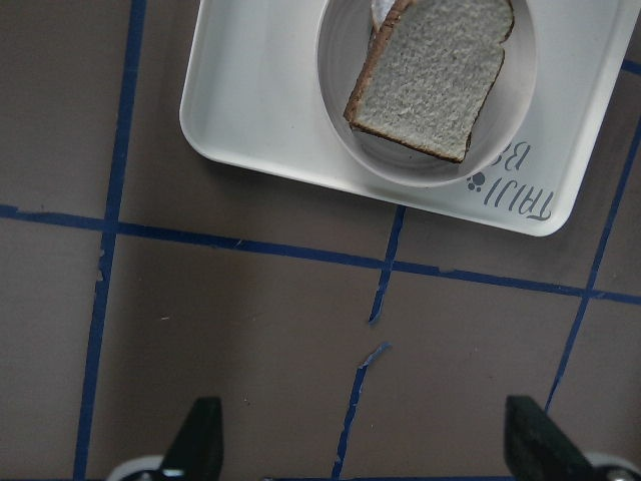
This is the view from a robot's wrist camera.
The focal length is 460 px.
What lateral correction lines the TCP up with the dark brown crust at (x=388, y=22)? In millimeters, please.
Right 33 mm.
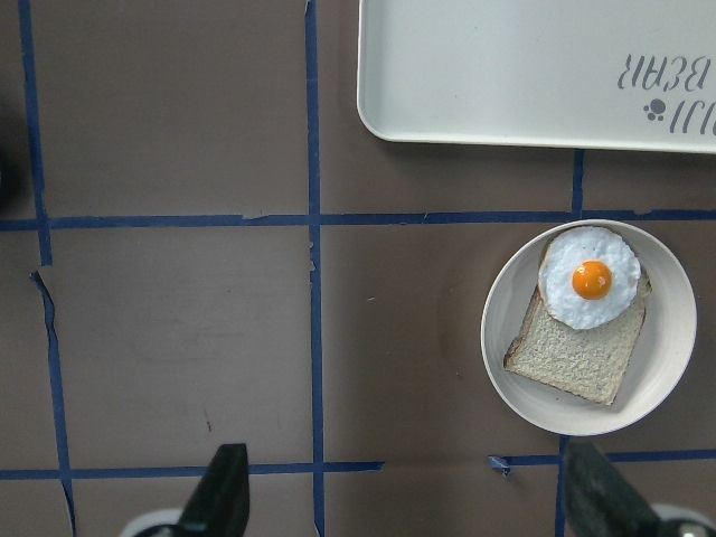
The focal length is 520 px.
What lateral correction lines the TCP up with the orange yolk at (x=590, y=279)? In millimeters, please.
Right 182 mm.
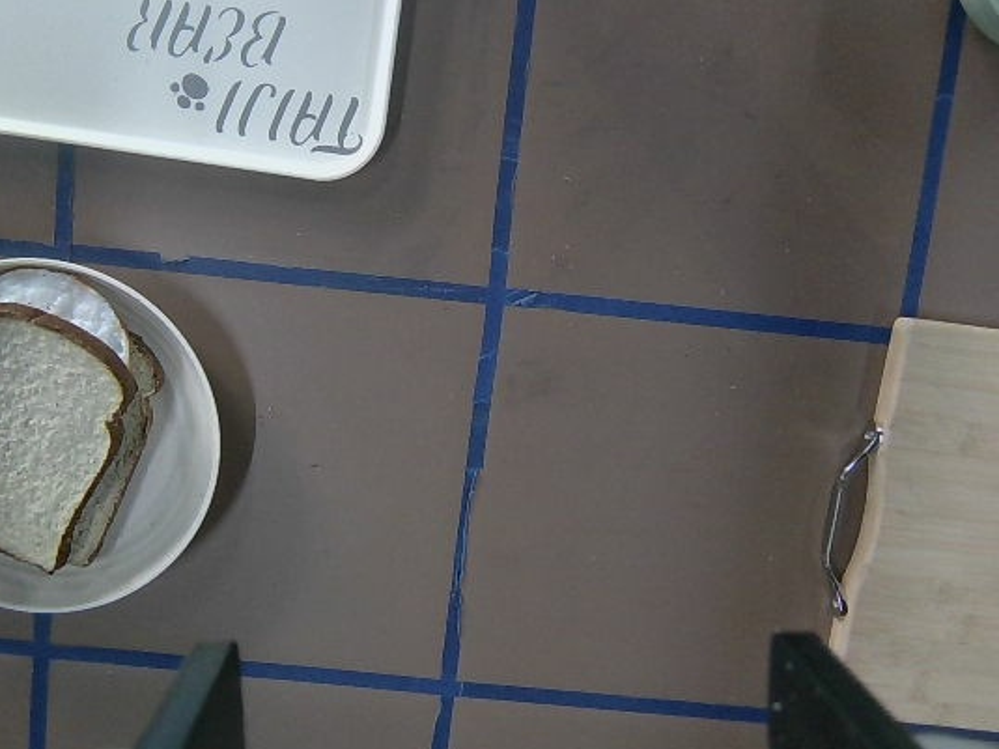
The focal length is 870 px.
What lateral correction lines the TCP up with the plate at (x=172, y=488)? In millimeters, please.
Left 162 mm.
